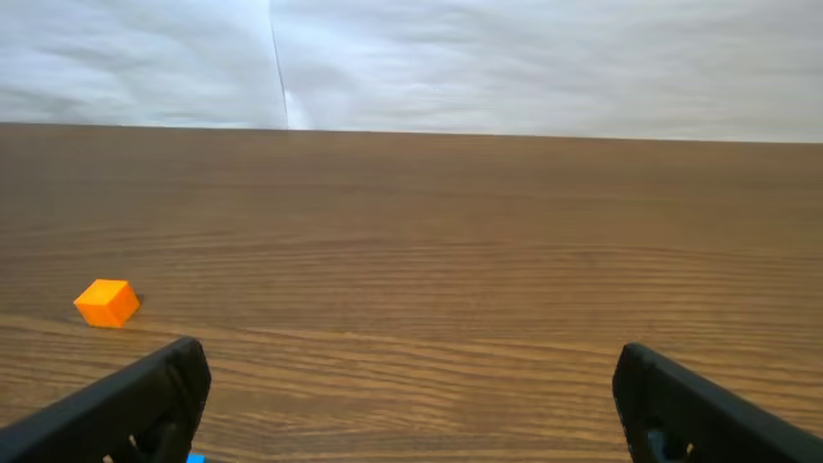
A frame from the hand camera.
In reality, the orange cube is 1.6 inches wide.
